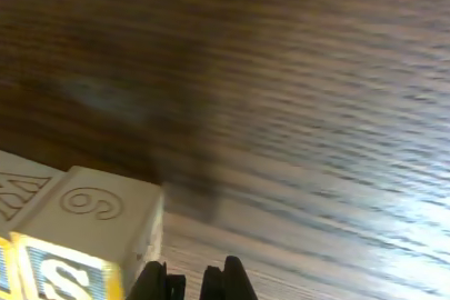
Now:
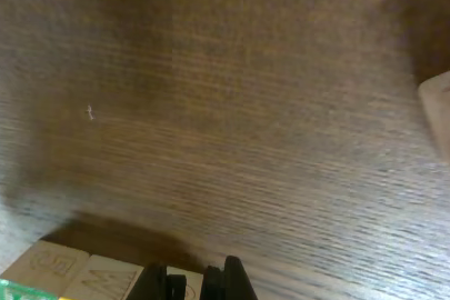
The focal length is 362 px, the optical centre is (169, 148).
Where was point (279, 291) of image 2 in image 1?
[267, 205]
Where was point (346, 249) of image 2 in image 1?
[383, 133]
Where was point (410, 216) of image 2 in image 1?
out of view
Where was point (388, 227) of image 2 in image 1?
out of view
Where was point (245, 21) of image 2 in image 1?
out of view
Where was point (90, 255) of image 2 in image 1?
out of view
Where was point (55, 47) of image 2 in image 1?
out of view
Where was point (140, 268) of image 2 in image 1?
[60, 170]
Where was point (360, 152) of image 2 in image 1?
out of view
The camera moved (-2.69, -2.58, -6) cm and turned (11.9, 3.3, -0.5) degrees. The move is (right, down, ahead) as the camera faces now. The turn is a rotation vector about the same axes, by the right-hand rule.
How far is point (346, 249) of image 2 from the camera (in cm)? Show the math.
In image 1: (383, 133)
Lens distortion: small
Without the rotation = (383, 133) rotated by (-11.9, -3.3, 0.5) degrees = (358, 210)
Parallax in y = 210 − 249 = -39 px
Pixels from centre = 210 − 148 = 62 px
Depth = (focal length × move down − pixels from centre × move ahead) / parallax = (362 × (-2.58) − 62 × (-6)) / (-39) = (-933.96 − (-372)) / (-39) = -561.96 / (-39) = 14.4 cm
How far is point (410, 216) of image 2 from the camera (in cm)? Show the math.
In image 1: out of view, so can't triangulate
Estimated depth ≈ 12.9 cm
